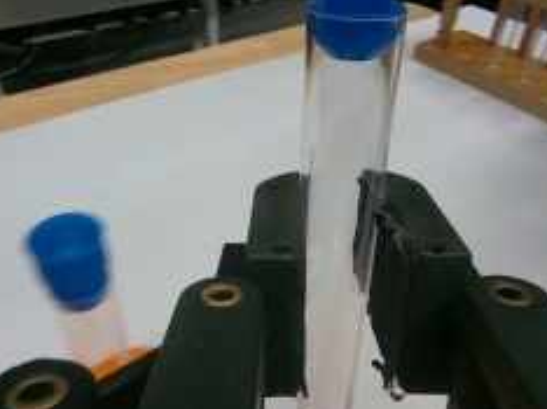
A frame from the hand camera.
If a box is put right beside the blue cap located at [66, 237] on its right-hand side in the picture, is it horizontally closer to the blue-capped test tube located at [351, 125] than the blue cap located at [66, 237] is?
yes
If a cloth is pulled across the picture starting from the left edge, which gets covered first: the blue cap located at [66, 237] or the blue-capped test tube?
the blue cap
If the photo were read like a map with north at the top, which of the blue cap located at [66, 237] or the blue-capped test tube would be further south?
the blue cap
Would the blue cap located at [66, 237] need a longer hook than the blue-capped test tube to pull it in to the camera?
yes
